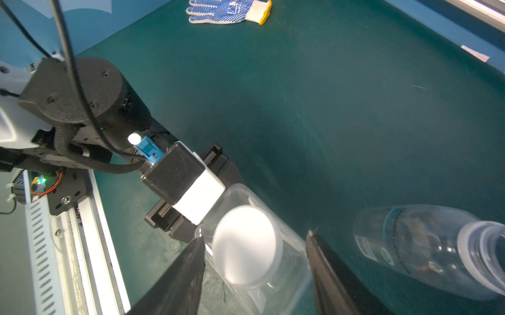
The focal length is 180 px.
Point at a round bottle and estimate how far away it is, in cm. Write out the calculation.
Location: (426, 250)
Opposite edges: (422, 282), (446, 207)
Apparent size = √((446 − 422)² + (282 − 207)²) = 79 px
True size ≈ 6.3 cm
Depth = focal length × true size / apparent size = 180 × 6.3 / 79 = 14.4 cm
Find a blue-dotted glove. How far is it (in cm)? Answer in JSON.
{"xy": [230, 11], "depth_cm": 46.1}
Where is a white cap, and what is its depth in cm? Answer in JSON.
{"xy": [246, 249], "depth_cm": 9.4}
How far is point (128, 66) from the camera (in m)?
0.438
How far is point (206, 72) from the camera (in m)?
0.404
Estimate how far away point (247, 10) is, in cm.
45.1
